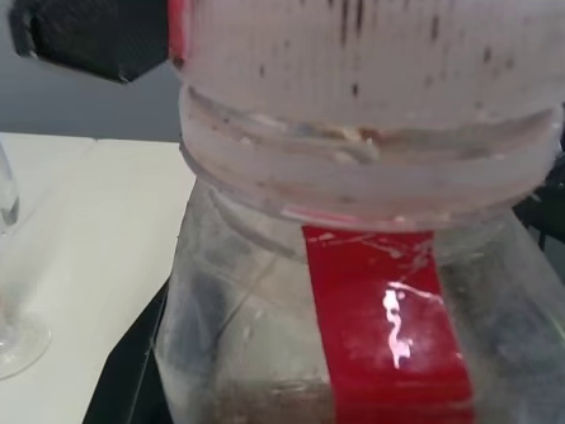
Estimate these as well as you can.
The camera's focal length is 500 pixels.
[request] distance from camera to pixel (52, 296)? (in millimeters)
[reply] 402 mm.
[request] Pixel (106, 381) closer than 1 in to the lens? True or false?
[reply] False.
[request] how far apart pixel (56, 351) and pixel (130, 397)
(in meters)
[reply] 0.337 m.
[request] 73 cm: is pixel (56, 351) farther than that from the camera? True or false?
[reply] False.
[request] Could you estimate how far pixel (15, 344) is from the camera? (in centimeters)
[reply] 35.7 cm.
